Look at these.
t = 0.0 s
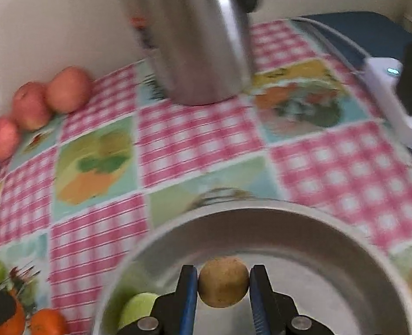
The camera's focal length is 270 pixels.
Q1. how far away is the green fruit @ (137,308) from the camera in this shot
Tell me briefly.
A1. 16.0 cm, roughly.

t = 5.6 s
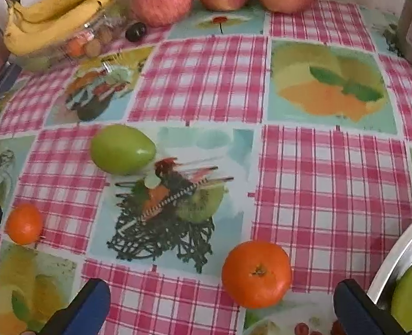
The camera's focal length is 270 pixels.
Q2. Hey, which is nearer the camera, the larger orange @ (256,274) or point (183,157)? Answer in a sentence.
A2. The larger orange @ (256,274) is in front.

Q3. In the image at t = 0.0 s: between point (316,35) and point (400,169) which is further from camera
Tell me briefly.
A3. Looks like point (316,35).

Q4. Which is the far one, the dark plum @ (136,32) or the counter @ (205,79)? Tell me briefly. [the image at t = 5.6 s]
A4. The dark plum, by depth.

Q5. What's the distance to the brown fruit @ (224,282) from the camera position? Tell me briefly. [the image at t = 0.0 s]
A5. Close to 11.4 cm.

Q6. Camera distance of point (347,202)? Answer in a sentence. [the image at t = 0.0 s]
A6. Its depth is about 19.7 cm.

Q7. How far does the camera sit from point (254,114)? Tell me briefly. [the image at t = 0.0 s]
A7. About 27.2 cm.

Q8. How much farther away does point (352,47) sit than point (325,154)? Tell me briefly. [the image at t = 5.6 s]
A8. 5.3 cm behind.

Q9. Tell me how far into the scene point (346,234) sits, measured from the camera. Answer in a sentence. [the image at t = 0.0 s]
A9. It's 15.4 cm away.

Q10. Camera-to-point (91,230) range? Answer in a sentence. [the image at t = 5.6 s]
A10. The depth is 19.4 cm.

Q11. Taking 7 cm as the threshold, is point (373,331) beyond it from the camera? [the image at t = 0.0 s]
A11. Yep

